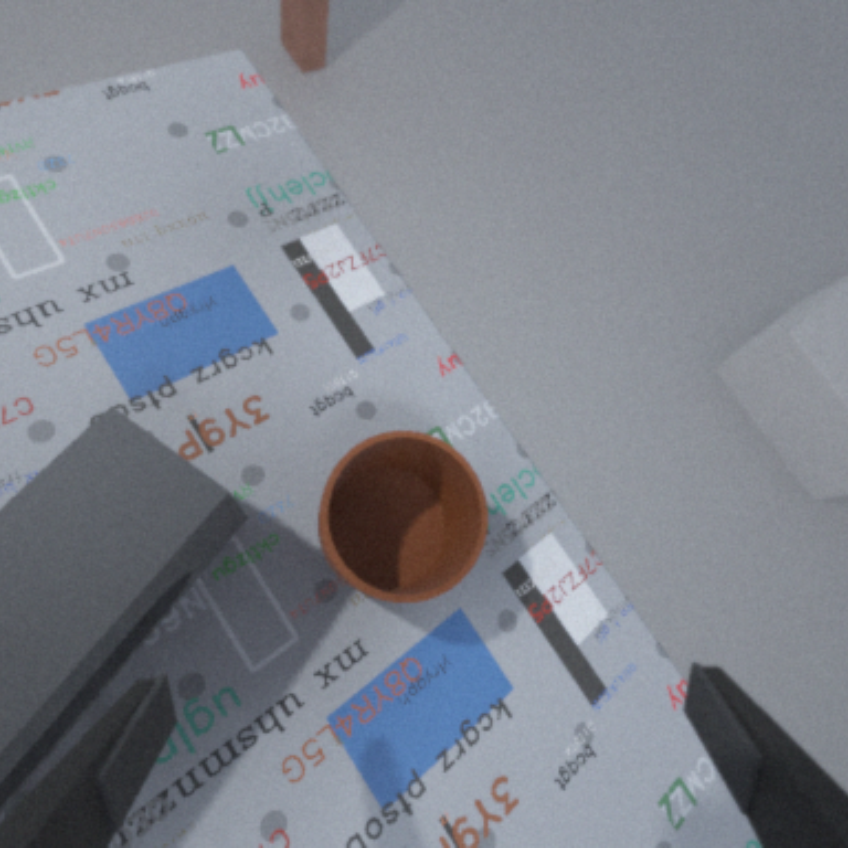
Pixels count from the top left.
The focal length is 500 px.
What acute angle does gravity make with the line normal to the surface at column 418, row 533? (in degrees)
0
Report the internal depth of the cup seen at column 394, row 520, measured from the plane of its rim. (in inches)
1.6
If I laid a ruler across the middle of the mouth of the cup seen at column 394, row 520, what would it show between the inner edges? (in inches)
2.0
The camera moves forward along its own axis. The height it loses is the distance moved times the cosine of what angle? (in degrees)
22
